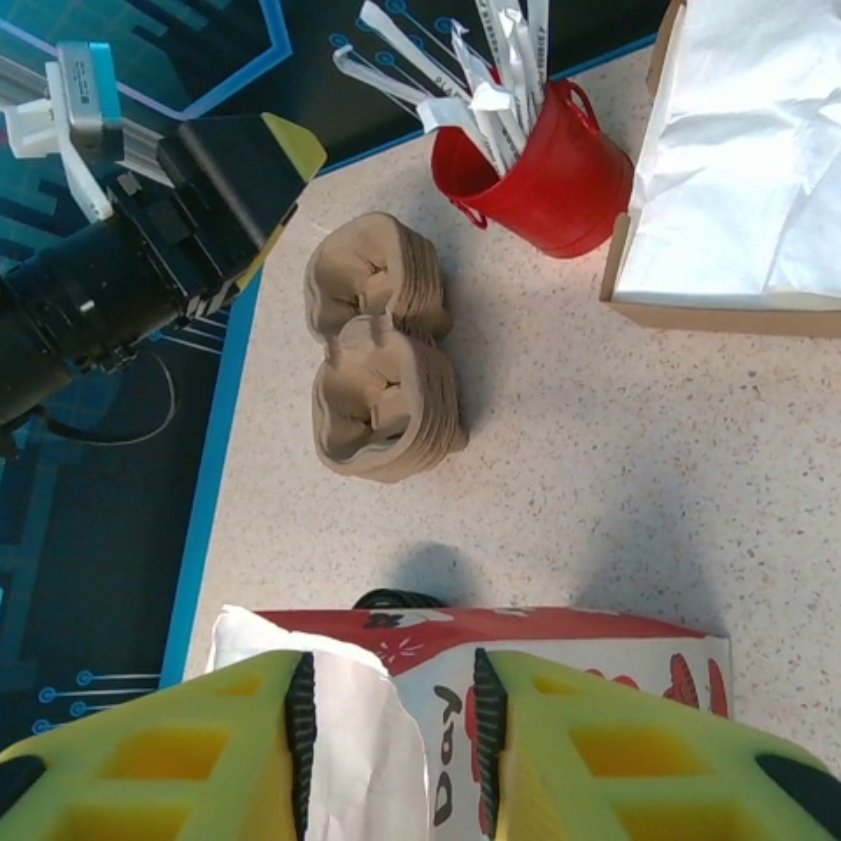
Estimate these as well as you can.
The arm's lateral step to align the jaws with the red bucket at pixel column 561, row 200 is 11.7cm right.
With the gripper as reference, the cardboard tray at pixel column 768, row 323 sits to the right.
For alignment with the red cartoon-printed bag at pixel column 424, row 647, the direction of travel is right.
Aligning the fingers with the red bucket, as seen in the wrist camera, takes a vertical move of 0.6cm up.
